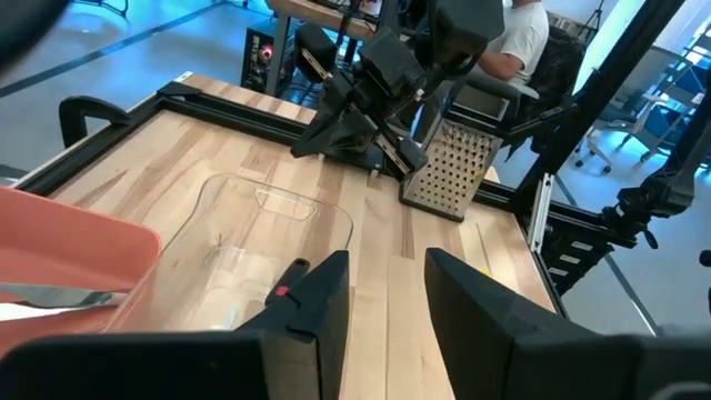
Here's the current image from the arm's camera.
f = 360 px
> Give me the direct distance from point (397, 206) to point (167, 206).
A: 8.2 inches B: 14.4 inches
B
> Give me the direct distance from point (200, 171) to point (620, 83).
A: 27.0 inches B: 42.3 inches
A
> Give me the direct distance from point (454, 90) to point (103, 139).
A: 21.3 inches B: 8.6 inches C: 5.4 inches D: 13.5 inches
A
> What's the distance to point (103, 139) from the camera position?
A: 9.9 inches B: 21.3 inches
B
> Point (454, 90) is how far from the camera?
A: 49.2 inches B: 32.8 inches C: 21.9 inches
C
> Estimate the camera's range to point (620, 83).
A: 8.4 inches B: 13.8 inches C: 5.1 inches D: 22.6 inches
D
